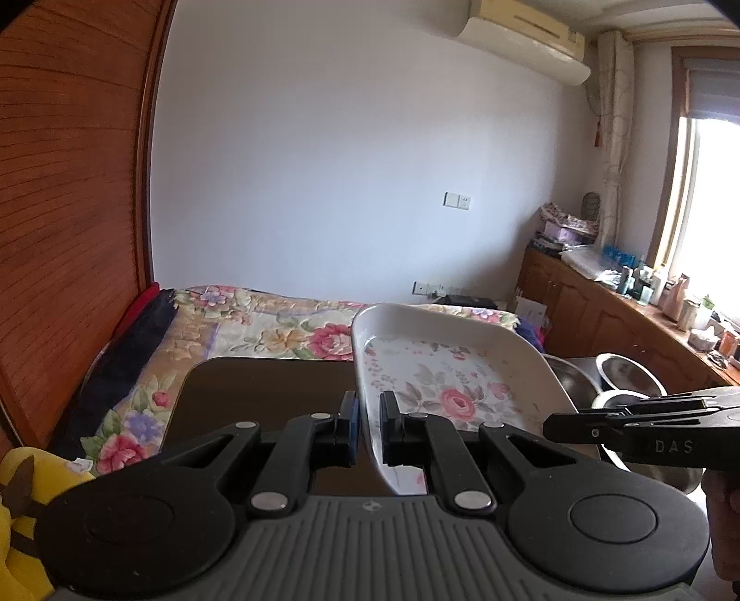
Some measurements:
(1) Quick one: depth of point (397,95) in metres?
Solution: 1.559
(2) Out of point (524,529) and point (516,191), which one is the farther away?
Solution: point (516,191)
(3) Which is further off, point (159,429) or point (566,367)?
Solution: point (159,429)
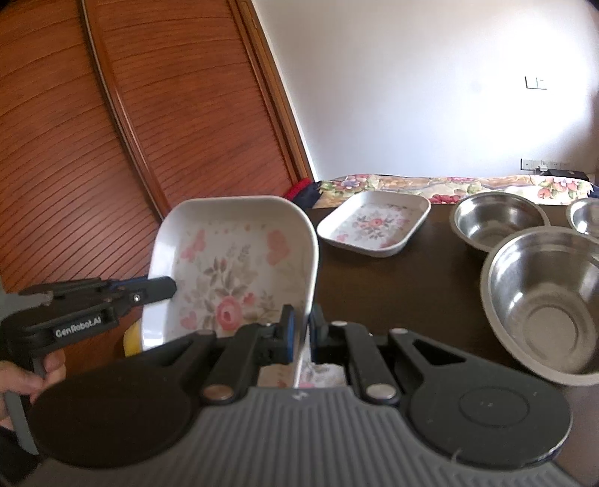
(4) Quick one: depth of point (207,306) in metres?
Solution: 0.168
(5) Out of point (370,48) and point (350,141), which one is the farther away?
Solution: point (350,141)
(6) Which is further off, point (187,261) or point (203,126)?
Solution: point (203,126)
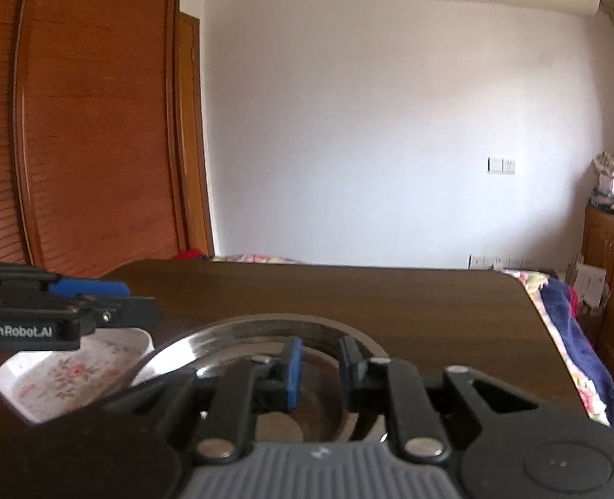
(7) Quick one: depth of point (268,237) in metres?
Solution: 2.326
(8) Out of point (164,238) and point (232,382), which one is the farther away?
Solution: point (164,238)
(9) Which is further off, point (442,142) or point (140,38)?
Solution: point (442,142)
